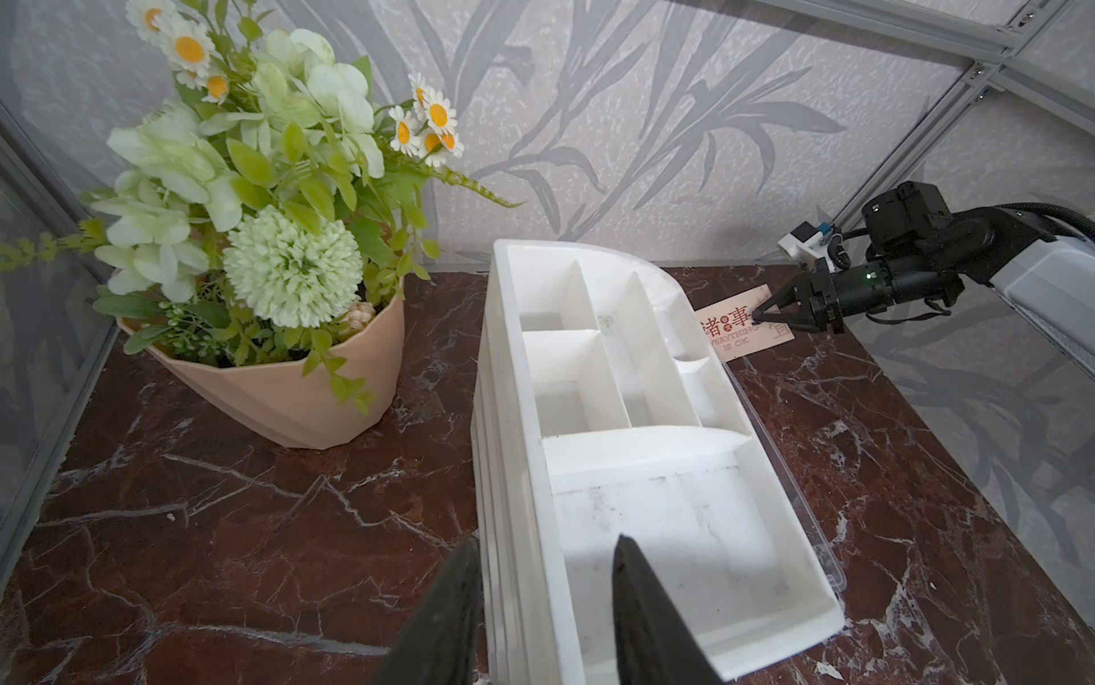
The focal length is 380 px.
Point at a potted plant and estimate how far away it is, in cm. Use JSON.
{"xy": [264, 244], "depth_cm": 19.2}
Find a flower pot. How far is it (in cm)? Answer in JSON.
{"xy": [283, 403], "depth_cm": 30.0}
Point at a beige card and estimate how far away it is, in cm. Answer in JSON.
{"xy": [735, 336], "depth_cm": 58.6}
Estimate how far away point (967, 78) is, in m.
0.589
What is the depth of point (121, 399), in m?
0.397
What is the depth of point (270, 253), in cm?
19.2
